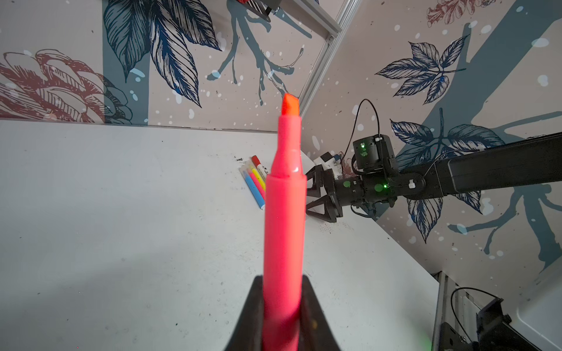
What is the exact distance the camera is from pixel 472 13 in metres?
0.497

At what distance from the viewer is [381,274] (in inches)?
18.54

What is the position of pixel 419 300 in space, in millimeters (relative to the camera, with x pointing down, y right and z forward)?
(284, 326, 463)

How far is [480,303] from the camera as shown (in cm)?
55.2

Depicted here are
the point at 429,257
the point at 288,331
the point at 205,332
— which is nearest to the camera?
the point at 288,331

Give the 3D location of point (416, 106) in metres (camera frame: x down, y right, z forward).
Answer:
(-0.181, 0.414, 0.596)

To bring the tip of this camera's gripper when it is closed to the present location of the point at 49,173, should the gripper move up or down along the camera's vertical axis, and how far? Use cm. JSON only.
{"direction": "up", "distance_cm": 4.7}

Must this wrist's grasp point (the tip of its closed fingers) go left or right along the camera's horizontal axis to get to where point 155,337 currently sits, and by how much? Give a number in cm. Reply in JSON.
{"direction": "left", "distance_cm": 13.9}

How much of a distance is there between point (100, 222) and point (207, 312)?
0.640 feet

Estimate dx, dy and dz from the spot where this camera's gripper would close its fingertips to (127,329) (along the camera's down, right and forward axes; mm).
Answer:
(112, -167, 123)

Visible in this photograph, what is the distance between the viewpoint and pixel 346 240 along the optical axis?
51.2 centimetres

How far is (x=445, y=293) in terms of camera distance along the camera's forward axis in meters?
0.530

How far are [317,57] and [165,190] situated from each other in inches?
27.78

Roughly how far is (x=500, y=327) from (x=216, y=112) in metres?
0.751

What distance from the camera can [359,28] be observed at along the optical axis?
0.687m

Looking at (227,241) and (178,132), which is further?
(178,132)

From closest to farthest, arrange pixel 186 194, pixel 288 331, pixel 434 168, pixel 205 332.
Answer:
pixel 288 331
pixel 205 332
pixel 434 168
pixel 186 194

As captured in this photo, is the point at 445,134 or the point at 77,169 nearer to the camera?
the point at 77,169

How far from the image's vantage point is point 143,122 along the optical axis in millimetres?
520

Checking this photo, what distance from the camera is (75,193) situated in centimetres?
29.8

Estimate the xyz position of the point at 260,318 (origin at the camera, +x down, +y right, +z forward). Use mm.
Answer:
(44, -6, 62)

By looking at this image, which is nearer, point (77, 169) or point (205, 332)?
point (205, 332)

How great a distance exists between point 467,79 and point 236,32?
0.628 meters

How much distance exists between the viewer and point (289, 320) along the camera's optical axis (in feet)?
0.221

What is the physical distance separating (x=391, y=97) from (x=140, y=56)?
0.705 metres

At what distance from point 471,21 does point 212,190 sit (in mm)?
747

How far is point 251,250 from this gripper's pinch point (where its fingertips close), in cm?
28.7
